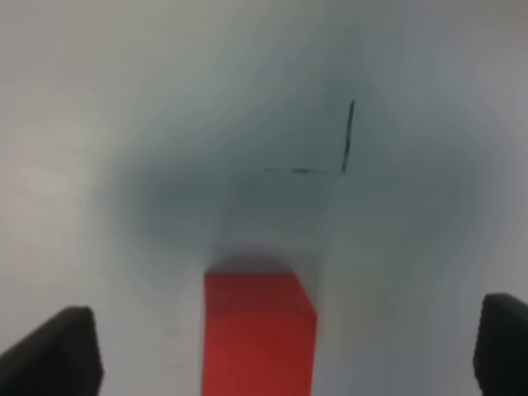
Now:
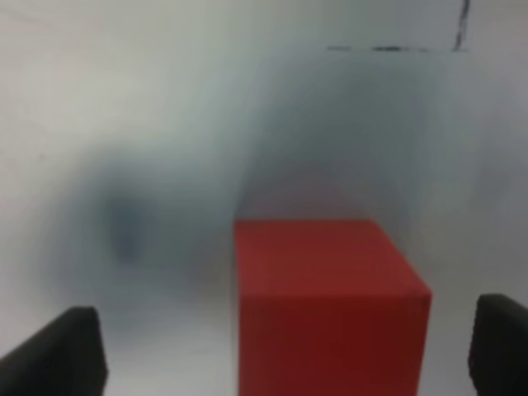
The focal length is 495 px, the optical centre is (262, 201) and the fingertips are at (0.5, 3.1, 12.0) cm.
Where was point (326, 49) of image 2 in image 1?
[263, 170]
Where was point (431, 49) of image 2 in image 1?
[327, 171]
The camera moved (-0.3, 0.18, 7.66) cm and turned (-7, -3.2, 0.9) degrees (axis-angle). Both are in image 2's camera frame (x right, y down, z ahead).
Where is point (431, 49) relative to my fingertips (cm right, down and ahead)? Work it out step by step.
In image 1: (327, 171)
Lens distortion: small
With the camera's turn undone = (327, 171) rotated by (7, 3.2, -0.9) degrees = (356, 108)
Shift in x = 356 - 431 = -75 px
Pixels from centre = 356 - 262 = 94 px
Depth = (focal length * move right - pixels from centre * move ahead) / shift = (495 * (-0.3) - 94 * 7.66) / (-75) = (-148.5 - 720.04) / (-75) = -868.54 / (-75) = 11.6 cm
Right of the camera = (x - centre x) * depth / focal length = (431 - 262) * 11.6 / 495 = 4.0 cm
Down from the camera = (y - centre y) * depth / focal length = (49 - 201) * 11.6 / 495 = -3.6 cm
Offset = (right, down, depth) - fingertips = (4.0, -3.6, 11.6) - (0.5, 3.1, 12.0) = (3.5, -6.7, -0.4) cm
Between the fingers? no
